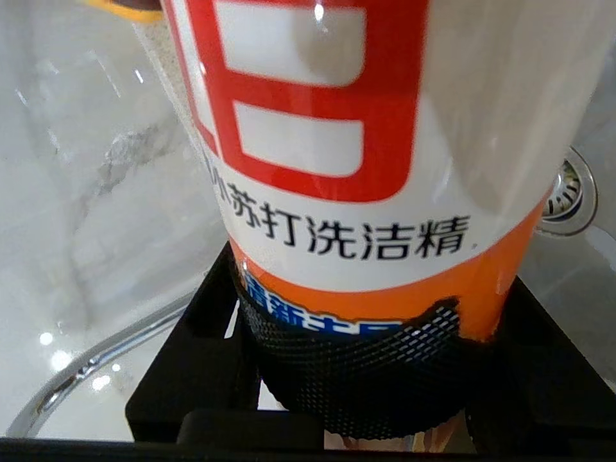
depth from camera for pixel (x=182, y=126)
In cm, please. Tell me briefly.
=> Pixel (x=182, y=126) sits 45.3cm from the camera.
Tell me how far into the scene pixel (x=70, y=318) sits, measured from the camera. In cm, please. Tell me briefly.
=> Pixel (x=70, y=318) is at a depth of 47.3cm.
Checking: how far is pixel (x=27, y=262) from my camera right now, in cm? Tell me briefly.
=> Pixel (x=27, y=262) lies at roughly 44.5cm from the camera.
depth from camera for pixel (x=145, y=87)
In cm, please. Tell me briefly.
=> Measured from the camera, pixel (x=145, y=87) is 43.7cm away.
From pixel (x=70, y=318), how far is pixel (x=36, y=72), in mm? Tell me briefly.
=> In the real scene, pixel (x=70, y=318) and pixel (x=36, y=72) are separated by 259mm, point to point.
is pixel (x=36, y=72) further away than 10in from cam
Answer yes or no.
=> Yes
